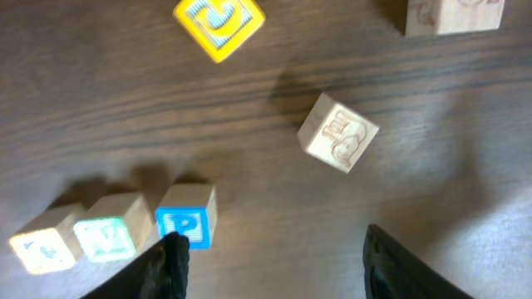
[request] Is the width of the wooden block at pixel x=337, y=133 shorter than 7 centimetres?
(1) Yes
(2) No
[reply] 1
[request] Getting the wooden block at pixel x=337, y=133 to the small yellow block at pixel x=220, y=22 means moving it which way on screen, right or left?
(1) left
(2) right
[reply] 1
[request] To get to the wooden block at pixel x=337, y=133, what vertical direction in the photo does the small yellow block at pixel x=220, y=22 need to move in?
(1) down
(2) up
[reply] 1
